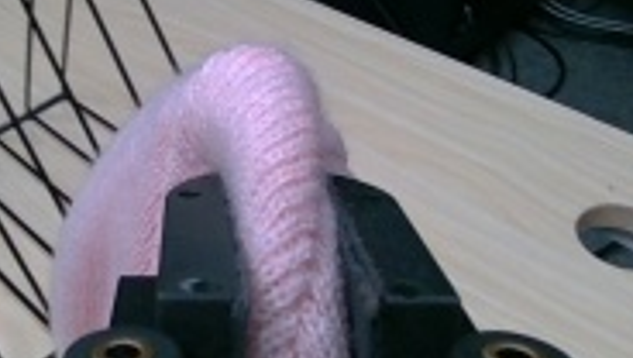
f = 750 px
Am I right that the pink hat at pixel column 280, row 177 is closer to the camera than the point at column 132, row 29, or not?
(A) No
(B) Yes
(B) Yes

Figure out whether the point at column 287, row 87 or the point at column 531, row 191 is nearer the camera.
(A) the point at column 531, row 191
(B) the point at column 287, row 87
(B) the point at column 287, row 87

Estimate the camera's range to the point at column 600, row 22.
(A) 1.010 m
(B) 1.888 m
(B) 1.888 m

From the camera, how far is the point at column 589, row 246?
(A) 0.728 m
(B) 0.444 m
(B) 0.444 m

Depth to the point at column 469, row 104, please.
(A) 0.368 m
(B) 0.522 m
(B) 0.522 m

